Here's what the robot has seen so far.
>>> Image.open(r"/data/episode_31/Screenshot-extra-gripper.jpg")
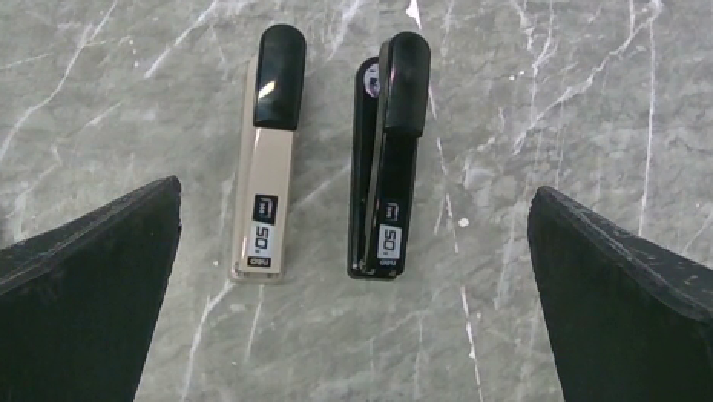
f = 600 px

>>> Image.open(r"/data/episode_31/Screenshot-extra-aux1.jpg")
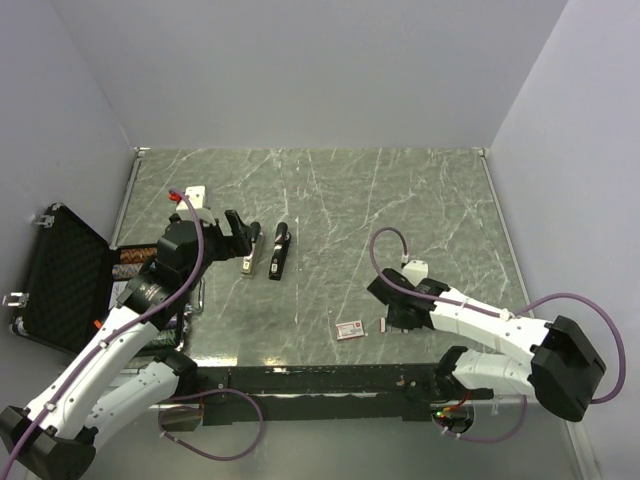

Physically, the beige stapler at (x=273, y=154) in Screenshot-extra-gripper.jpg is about 14 cm in length.
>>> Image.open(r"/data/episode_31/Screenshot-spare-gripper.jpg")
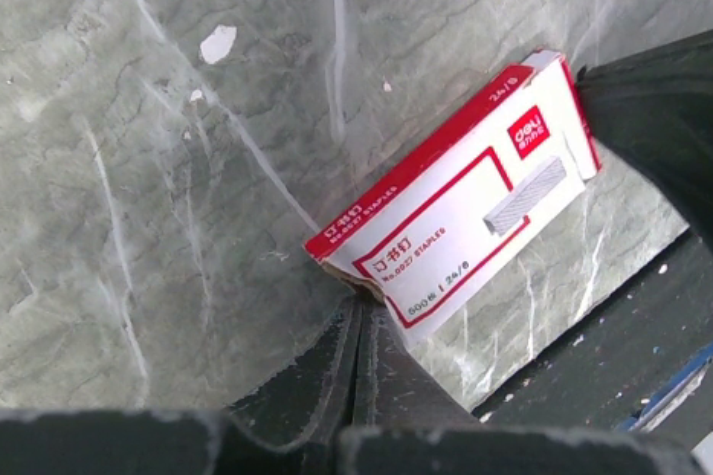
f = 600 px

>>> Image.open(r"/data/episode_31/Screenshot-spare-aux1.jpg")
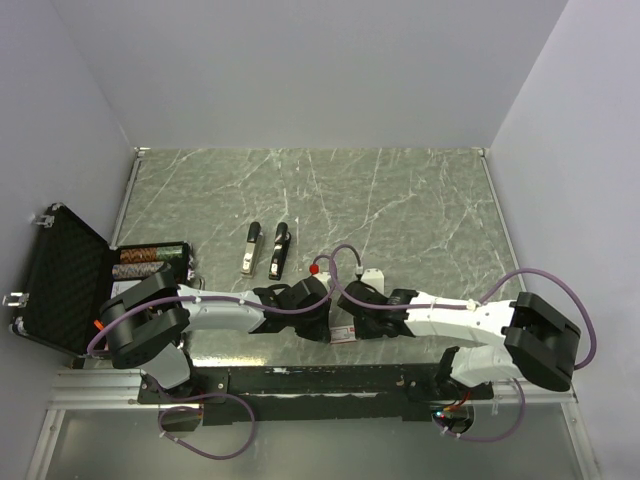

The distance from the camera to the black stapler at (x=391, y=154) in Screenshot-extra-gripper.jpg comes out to 36 cm.
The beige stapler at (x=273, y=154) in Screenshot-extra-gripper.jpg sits 34 cm from the camera.
